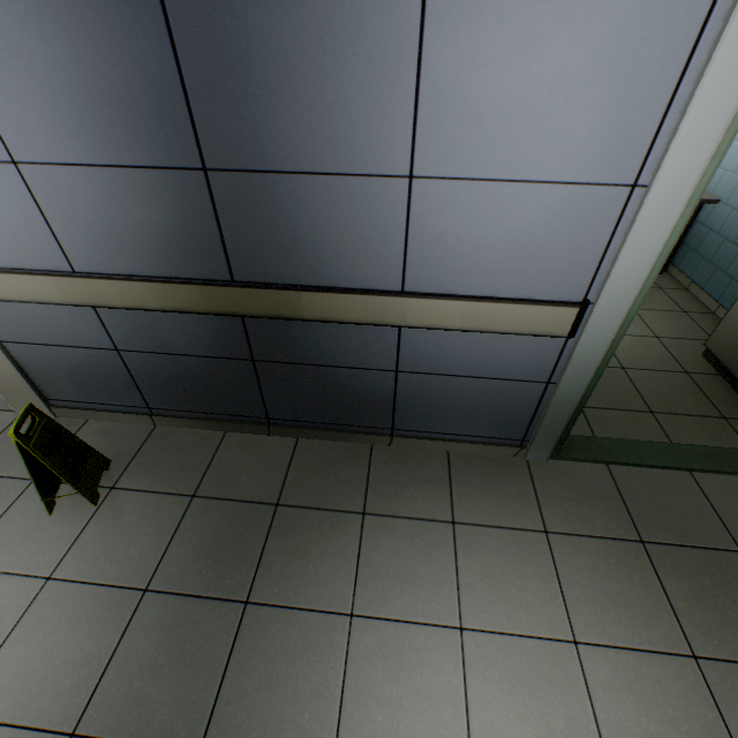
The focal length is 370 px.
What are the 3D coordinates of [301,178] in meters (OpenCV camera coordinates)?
(-0.26, -0.75, 1.45)

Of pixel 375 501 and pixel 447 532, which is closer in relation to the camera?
pixel 447 532

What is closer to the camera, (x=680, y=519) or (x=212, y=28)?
(x=212, y=28)

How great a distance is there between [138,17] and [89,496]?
2.20 m

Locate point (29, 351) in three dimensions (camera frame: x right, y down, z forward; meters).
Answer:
(-2.06, -0.11, 2.24)

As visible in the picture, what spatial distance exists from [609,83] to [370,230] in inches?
35.7

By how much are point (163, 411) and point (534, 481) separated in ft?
8.00

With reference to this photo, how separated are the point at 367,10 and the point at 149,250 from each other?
4.26ft

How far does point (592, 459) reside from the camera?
7.70 feet

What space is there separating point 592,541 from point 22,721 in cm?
264

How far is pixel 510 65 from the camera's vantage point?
1170 millimetres

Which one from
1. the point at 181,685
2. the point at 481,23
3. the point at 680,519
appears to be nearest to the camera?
the point at 481,23

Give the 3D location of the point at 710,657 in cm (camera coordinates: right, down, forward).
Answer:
(148, 125, 160)

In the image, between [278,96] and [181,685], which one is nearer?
[278,96]

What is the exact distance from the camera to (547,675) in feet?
5.09

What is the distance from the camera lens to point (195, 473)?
2.28 m

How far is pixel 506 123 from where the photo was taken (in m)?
1.27

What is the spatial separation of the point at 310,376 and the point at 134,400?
126 centimetres

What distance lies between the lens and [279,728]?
142 cm

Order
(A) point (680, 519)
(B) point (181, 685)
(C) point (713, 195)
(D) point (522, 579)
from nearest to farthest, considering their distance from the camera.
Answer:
(B) point (181, 685)
(D) point (522, 579)
(A) point (680, 519)
(C) point (713, 195)

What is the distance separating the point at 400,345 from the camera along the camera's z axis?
1.93m

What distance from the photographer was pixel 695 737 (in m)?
1.41

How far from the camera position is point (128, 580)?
181 cm
